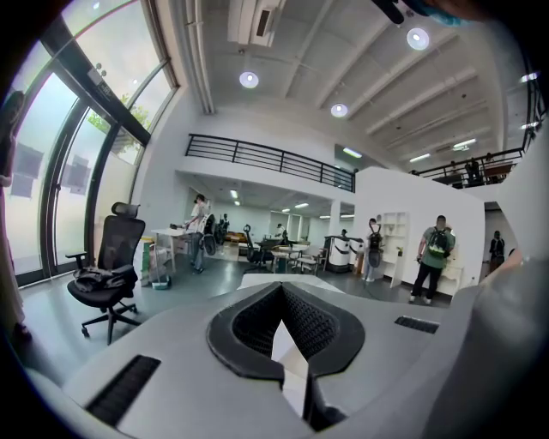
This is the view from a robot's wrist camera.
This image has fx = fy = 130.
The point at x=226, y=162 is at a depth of 11.1 ft.
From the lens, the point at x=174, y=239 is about 9.4 ft away.
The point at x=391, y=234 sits 9.2 ft from the camera.
